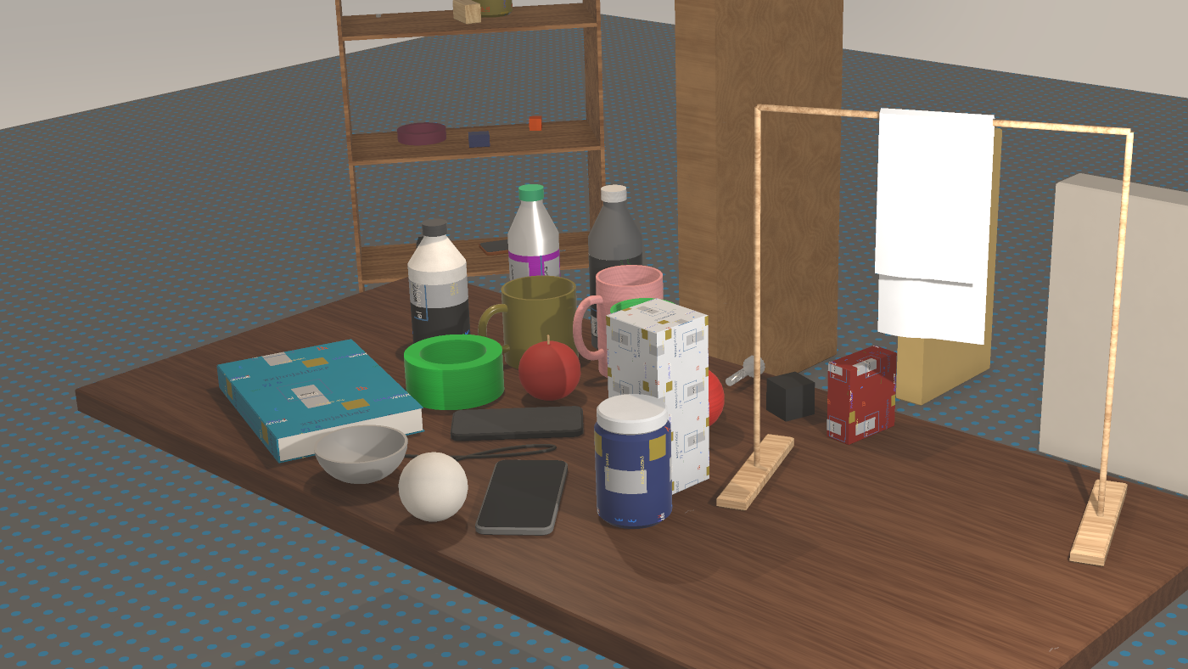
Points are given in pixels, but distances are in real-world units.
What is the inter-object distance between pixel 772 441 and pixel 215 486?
1.85 metres

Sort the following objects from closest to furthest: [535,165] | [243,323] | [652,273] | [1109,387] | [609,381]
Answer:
[1109,387]
[609,381]
[652,273]
[243,323]
[535,165]

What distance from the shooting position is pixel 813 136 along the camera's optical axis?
3.71 m

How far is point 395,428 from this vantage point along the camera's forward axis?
1.90m

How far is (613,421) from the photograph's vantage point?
1.64 m

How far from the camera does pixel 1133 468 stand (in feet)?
10.88

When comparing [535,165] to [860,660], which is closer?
[860,660]

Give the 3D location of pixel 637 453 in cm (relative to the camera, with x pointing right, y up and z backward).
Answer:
(4.1, -11.1, -164.5)

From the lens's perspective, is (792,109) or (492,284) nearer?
(792,109)

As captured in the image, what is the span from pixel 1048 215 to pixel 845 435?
3.25 meters

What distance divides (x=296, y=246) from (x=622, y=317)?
3.25 metres

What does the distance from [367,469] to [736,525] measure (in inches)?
14.67

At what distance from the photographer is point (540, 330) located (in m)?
2.04

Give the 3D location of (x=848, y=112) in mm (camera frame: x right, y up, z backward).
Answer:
(233, 202, -1609)

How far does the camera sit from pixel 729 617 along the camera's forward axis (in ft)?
4.98

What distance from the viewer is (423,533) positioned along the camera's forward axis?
1684mm

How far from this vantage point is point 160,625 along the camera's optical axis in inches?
115.33
